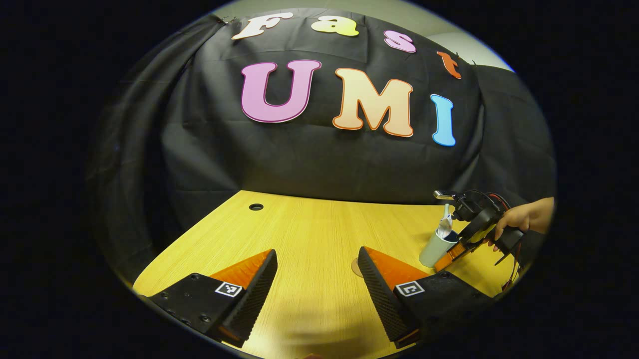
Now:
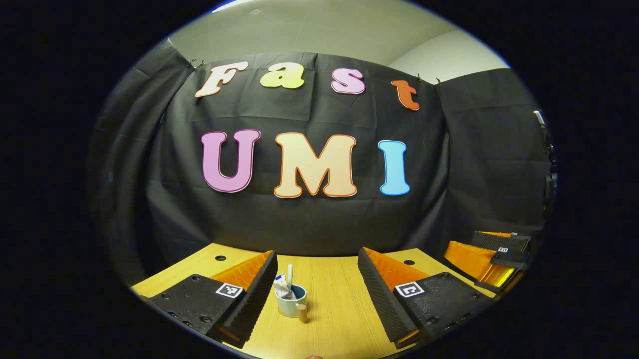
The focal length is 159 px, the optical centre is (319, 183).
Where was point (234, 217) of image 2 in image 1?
[278, 153]
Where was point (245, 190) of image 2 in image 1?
[297, 119]
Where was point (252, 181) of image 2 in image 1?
[307, 109]
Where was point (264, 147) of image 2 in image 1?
[323, 78]
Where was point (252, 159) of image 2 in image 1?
[310, 87]
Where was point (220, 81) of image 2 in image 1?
[263, 26]
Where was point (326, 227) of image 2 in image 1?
[380, 168]
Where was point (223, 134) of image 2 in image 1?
[273, 64]
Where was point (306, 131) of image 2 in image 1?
[366, 71]
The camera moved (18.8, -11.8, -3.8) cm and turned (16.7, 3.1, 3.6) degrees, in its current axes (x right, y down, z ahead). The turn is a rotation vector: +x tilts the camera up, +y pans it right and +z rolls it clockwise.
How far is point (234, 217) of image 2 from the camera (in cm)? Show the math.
In image 1: (278, 153)
Lens distortion: too large to triangulate
Depth: about 62.0 cm
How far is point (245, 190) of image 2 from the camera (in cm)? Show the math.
In image 1: (297, 119)
Lens distortion: too large to triangulate
Depth: about 61.5 cm
